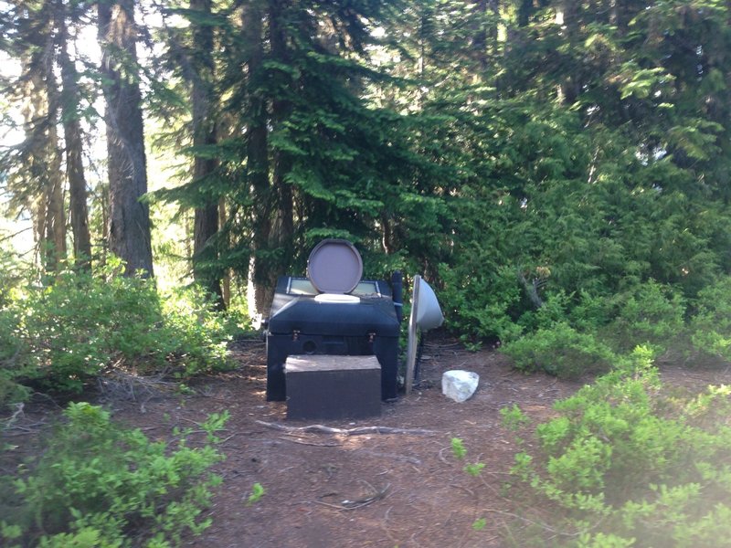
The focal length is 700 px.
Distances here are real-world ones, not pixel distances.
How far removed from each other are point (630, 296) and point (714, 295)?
1.03 meters

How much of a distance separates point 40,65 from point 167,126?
221 cm

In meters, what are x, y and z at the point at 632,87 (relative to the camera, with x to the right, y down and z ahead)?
(4.08, -2.85, 10.71)

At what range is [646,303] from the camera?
8.18 meters

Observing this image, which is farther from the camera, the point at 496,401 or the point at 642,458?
the point at 496,401

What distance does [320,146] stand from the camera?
382 inches

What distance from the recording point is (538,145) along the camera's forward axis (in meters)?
11.0

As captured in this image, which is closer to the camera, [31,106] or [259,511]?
[259,511]

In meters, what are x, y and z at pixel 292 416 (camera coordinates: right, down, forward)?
(-0.61, 1.20, 5.87)

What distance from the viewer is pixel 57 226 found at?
14961 mm

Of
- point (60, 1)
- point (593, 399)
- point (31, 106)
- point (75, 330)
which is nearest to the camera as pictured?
point (593, 399)

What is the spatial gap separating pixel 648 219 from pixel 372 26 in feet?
17.0

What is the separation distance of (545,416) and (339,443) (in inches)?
69.4

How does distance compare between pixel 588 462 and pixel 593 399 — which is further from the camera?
pixel 593 399

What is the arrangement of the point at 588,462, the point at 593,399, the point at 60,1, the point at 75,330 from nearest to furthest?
the point at 588,462, the point at 593,399, the point at 75,330, the point at 60,1

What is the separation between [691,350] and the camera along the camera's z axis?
746cm

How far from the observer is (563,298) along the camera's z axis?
29.3 feet

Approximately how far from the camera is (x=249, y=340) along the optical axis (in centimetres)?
923

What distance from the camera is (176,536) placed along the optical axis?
11.9 ft

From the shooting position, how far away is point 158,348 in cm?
660

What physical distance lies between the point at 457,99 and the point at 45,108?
788 cm

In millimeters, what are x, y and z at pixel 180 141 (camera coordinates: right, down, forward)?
(-3265, -2346, 12375)

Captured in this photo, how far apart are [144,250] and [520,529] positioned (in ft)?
27.7
